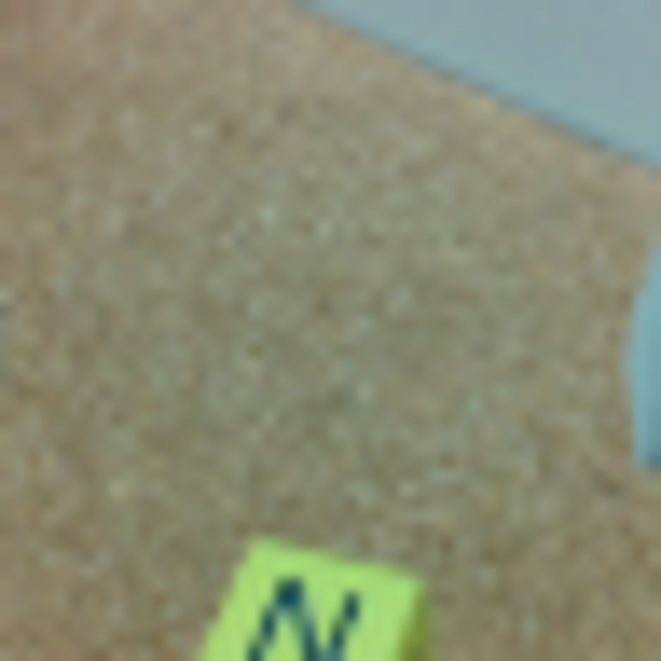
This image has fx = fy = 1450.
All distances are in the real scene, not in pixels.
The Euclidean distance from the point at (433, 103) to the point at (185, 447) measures 13.7 centimetres.
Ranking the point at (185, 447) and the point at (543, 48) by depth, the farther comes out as the point at (543, 48).
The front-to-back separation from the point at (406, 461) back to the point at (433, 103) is 8.9 centimetres.
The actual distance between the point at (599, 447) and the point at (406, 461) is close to 4.3 centimetres.
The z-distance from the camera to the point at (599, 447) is 32.1 centimetres.
